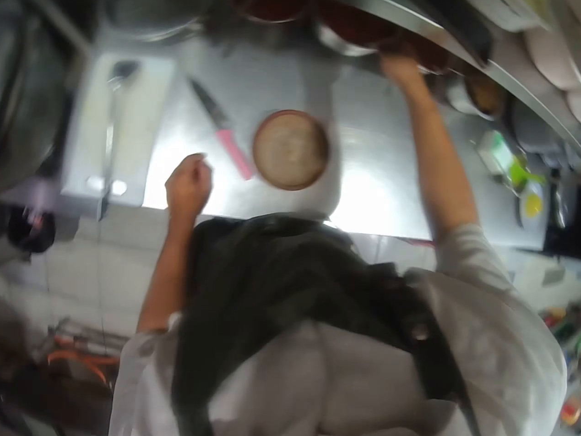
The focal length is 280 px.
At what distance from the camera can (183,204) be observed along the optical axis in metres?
0.491

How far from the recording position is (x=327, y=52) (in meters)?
0.587

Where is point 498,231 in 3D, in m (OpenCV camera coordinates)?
(0.802, 0.063, 0.868)

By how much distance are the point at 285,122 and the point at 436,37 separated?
1.160ft

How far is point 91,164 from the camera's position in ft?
1.614

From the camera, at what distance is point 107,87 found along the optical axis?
1.465 ft

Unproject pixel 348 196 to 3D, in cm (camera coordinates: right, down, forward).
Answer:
(40.2, -14.6, 192.6)

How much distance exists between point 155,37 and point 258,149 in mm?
349

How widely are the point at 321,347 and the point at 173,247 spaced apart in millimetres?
366

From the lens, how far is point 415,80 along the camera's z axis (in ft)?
1.327

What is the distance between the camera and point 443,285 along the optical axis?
0.243 meters

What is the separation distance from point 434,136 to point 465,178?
0.084 metres

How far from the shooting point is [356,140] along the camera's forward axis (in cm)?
165.6

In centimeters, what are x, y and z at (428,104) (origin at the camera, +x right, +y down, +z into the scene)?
(22.4, -17.9, 38.7)

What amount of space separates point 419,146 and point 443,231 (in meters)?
0.144

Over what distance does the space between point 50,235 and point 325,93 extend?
1396mm

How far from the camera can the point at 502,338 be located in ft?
0.532

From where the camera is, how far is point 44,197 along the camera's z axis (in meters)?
0.881
